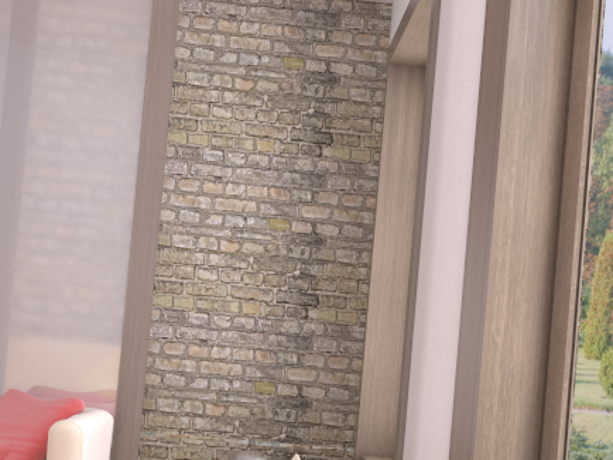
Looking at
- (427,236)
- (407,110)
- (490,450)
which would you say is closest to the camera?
(490,450)

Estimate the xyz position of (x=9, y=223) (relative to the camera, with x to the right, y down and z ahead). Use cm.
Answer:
(-113, -2, 480)

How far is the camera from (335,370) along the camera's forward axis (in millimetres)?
7610

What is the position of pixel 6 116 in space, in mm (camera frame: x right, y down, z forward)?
(-1141, -429, 4837)

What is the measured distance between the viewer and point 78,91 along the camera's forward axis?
486cm

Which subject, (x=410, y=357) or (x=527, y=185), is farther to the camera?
(x=410, y=357)

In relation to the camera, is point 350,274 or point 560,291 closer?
point 560,291

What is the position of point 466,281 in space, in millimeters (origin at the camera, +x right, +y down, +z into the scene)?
(599, 193, 4661)

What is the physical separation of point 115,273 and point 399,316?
108 inches

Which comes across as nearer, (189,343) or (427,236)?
(427,236)

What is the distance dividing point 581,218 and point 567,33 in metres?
0.73

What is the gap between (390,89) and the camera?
735 centimetres

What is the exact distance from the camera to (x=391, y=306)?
7227 millimetres

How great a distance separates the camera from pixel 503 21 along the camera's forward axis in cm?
471

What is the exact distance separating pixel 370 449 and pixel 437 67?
2.65 m

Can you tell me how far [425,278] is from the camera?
506 cm

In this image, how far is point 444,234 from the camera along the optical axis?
4815 mm

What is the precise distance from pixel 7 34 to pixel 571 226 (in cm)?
228

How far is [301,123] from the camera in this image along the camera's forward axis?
305 inches

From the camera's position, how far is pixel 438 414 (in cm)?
471

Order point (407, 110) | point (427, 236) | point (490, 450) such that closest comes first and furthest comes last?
point (490, 450), point (427, 236), point (407, 110)

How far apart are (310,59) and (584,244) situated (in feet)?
11.1

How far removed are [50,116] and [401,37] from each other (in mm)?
2508
